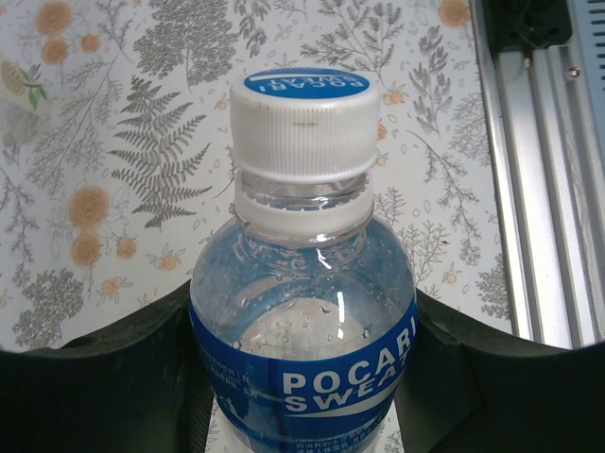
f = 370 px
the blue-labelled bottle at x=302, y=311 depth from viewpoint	8 centimeters
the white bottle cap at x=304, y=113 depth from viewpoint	6 centimeters
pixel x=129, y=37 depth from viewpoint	38 centimeters
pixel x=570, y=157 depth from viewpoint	32 centimeters
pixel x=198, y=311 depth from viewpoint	9 centimeters
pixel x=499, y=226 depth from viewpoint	32 centimeters
